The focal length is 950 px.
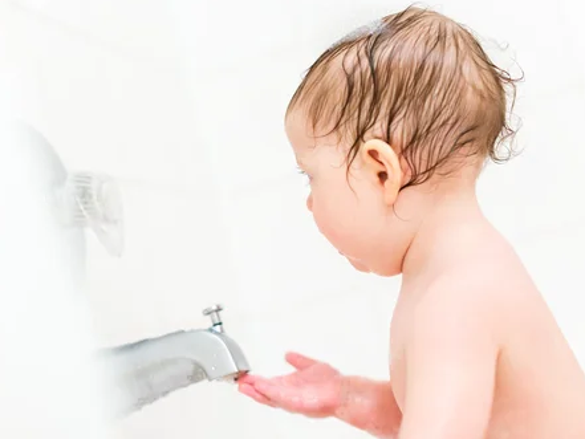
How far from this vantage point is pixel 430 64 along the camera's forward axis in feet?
2.45

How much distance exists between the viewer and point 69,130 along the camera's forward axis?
3.42ft

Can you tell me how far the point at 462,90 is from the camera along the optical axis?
753mm

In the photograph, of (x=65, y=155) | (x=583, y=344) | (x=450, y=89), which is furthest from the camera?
(x=583, y=344)

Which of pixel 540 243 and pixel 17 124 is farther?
pixel 540 243

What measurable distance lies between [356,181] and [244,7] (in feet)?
2.70

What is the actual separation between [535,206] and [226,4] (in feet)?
1.94

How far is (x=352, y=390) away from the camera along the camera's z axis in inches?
36.6

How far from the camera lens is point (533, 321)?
2.50 ft

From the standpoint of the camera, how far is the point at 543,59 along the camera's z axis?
1.40 meters

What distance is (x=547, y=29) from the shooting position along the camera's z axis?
4.58 ft

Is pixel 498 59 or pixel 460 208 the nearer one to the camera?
pixel 460 208

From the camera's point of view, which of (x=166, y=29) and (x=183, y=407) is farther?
(x=166, y=29)

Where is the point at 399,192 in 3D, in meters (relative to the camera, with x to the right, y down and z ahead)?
(0.09, -0.02, 0.78)

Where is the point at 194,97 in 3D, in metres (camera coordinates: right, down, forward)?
(-0.16, -0.20, 1.54)

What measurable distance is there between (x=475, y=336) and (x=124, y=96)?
70 centimetres

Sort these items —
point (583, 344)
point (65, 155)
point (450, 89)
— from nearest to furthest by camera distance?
point (450, 89), point (65, 155), point (583, 344)

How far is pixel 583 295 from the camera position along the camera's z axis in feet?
4.57

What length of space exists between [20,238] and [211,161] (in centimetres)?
77

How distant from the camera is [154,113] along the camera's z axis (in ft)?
4.48

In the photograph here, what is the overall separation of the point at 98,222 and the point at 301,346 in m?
0.71

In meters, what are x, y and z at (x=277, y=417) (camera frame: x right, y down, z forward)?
(-0.02, 0.30, 1.45)

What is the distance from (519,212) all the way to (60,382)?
84cm
